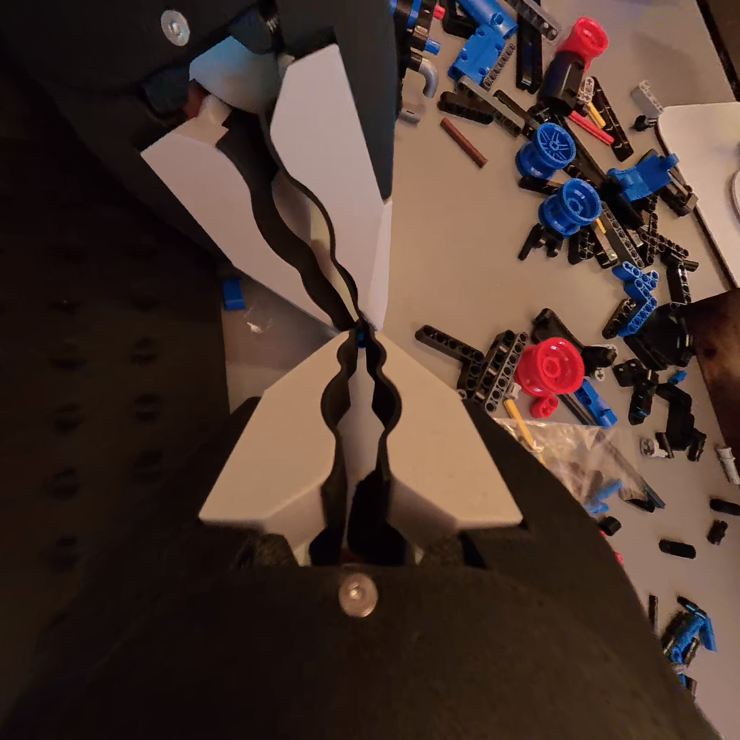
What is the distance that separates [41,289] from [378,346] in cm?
12.3

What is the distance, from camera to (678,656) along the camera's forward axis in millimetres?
187

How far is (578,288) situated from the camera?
0.225m

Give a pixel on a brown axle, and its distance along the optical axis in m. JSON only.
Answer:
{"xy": [463, 142], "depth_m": 0.215}

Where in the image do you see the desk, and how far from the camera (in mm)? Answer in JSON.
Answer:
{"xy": [437, 245], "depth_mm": 198}

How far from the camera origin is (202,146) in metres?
0.094

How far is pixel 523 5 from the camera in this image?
0.248 metres

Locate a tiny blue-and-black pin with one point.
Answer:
[361,337]

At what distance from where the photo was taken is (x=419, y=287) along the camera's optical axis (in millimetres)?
189

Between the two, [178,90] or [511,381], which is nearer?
[178,90]

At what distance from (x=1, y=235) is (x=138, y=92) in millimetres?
80

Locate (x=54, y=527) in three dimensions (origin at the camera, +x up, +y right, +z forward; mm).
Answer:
(-50, -102, 106)

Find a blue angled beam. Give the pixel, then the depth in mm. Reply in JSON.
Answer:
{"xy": [640, 295], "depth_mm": 232}

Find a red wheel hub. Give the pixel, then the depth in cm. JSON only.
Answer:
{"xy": [550, 367], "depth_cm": 19.1}

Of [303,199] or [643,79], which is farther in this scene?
[643,79]

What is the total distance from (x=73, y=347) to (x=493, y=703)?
0.150m

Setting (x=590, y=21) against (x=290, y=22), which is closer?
(x=290, y=22)

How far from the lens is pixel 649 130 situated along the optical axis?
0.286m

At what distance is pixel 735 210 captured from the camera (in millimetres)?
292

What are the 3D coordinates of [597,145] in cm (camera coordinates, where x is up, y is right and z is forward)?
(17.5, 17.7, 26.1)

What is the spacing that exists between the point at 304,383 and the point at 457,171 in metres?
0.190

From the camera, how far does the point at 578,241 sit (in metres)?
0.222
